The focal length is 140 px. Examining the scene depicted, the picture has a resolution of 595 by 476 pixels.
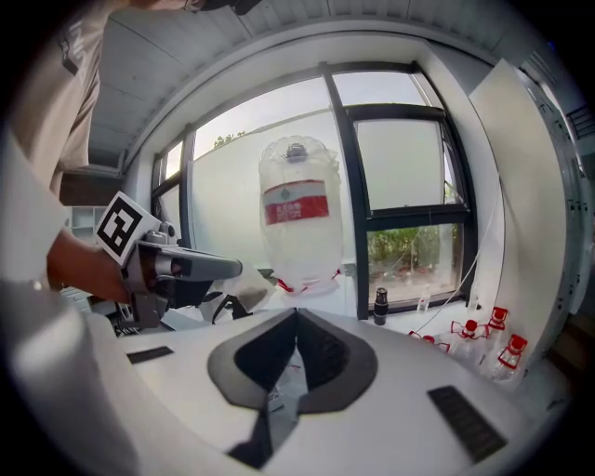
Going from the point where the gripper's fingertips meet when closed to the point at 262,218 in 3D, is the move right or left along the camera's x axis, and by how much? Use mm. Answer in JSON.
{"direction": "left", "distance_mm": 104}

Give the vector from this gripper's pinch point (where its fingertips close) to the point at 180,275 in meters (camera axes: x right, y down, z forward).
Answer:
(-0.133, -0.009, 0.028)

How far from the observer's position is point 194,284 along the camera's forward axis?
0.170 m

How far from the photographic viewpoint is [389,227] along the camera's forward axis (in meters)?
0.814

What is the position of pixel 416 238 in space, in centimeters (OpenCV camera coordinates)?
(88.9, 0.0, 88.4)

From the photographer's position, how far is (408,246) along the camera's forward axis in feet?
2.972

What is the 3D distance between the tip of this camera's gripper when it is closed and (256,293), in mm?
116

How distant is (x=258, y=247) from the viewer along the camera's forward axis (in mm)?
1141

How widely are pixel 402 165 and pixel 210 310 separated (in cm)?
185.4

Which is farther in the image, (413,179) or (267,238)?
(413,179)

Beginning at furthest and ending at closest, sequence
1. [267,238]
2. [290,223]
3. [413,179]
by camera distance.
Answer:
1. [413,179]
2. [267,238]
3. [290,223]

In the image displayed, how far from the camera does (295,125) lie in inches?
37.54

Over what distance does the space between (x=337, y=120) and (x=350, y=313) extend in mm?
1129

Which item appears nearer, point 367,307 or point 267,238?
point 267,238

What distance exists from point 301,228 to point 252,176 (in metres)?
0.982

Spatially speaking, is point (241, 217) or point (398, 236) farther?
point (241, 217)

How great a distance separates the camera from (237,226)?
117.8 cm

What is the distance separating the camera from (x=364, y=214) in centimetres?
82.6

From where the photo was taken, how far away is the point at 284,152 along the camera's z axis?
344mm

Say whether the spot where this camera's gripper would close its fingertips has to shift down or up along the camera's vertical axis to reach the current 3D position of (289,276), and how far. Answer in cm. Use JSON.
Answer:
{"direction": "down", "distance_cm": 5.4}

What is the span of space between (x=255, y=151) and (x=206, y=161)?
25.13 inches

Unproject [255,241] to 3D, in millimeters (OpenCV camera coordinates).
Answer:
(-366, 23, 1144)

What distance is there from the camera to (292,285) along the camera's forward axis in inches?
15.31

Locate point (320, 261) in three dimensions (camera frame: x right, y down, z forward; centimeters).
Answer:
(5.6, 6.1, 36.1)

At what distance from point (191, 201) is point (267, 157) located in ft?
4.876

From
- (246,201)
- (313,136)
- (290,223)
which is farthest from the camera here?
(246,201)

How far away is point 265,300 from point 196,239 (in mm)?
1578
